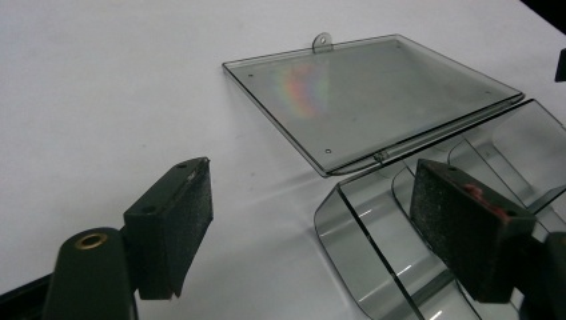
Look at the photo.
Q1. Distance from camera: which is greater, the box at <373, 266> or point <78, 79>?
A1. point <78, 79>

